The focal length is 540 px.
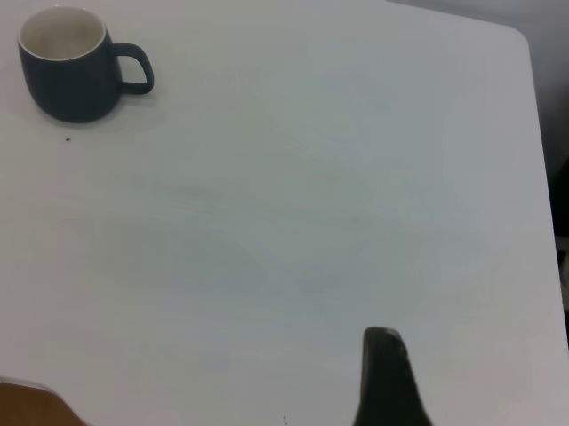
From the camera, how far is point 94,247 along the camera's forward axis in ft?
1.668

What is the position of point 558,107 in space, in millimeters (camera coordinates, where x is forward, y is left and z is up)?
(880, -450, 177)

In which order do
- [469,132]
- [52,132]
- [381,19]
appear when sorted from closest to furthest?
[52,132] → [469,132] → [381,19]

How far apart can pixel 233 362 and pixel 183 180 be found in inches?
7.67

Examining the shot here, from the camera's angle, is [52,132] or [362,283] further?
[52,132]

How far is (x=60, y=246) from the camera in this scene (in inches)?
19.90

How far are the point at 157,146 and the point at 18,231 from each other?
6.23 inches

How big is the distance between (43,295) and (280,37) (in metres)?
0.410

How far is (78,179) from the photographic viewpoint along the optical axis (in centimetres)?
54.3

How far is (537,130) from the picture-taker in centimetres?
64.3

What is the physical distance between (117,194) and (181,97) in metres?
0.143

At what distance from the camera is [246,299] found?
1.634ft

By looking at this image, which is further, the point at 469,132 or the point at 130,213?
the point at 469,132

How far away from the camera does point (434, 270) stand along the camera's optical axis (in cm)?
53.4

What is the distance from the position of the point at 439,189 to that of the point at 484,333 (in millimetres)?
160

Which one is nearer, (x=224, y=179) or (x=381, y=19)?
(x=224, y=179)

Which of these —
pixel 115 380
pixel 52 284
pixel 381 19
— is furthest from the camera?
pixel 381 19

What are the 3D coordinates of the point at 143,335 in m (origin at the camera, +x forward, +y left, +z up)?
(0.471, 0.118, -0.103)

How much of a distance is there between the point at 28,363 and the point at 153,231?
155 mm

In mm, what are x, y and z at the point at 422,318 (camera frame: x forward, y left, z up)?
(507, -134, -94)

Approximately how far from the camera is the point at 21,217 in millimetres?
515

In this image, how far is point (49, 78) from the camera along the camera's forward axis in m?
0.520

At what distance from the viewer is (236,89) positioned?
62.6 centimetres
